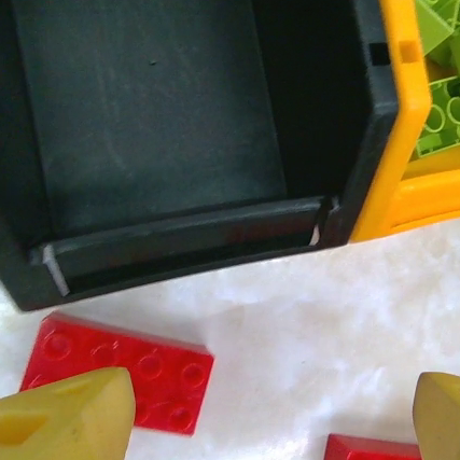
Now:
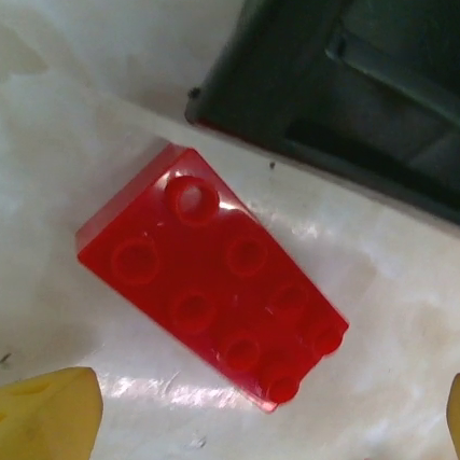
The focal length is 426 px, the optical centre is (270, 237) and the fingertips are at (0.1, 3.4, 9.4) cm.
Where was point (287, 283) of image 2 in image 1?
[140, 358]
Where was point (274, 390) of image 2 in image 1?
[181, 422]
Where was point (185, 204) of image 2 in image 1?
[56, 348]
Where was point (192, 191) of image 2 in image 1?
[55, 340]
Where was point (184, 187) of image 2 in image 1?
[48, 342]
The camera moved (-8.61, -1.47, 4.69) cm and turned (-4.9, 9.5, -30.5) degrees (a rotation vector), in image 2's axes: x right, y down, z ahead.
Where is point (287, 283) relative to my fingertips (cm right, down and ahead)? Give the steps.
Same point in image 1: (140, 358)
Lens distortion: small
With the camera's turn undone = (140, 358) rotated by (4.9, -9.5, 30.5) degrees = (25, 222)
Parallax in x = 25 - 287 = -262 px
Pixels from centre = 25 - 270 = -245 px
Depth = (focal length · move right - pixels from centre · move ahead) / parallax = (426 · (-8.61) - (-245) · 4.69) / (-262) = (-3667.86 - (-1149.05)) / (-262) = -2518.81 / (-262) = 9.6 cm
Right of the camera = (x - centre x) · depth / focal length = (287 - 270) · 9.6 / 426 = 0.4 cm
Down from the camera = (y - centre y) · depth / focal length = (283 - 237) · 9.6 / 426 = 1.0 cm
From the fingertips = (right, down, depth) - fingertips = (0.4, 1.0, 9.6) - (0.1, 3.4, 9.4) = (0.3, -2.4, 0.2) cm
Between the fingers? no
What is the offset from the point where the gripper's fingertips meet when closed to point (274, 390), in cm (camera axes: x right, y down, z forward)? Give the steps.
Same point in image 1: (181, 422)
Lens distortion: small
With the camera's turn undone = (181, 422) rotated by (4.9, -9.5, 30.5) degrees = (33, 301)
Parallax in x = 33 - 274 = -241 px
Pixels from centre = 33 - 270 = -237 px
Depth = (focal length · move right - pixels from centre · move ahead) / parallax = (426 · (-8.61) - (-237) · 4.69) / (-241) = (-3667.86 - (-1111.53)) / (-241) = -2556.33 / (-241) = 10.6 cm
Right of the camera = (x - centre x) · depth / focal length = (274 - 270) · 10.6 / 426 = 0.1 cm
Down from the camera = (y - centre y) · depth / focal length = (390 - 237) · 10.6 / 426 = 3.8 cm
From the fingertips = (right, down, depth) - fingertips = (0.1, 3.8, 10.6) - (0.1, 3.4, 9.4) = (0.0, 0.4, 1.2) cm
Between the fingers? maybe
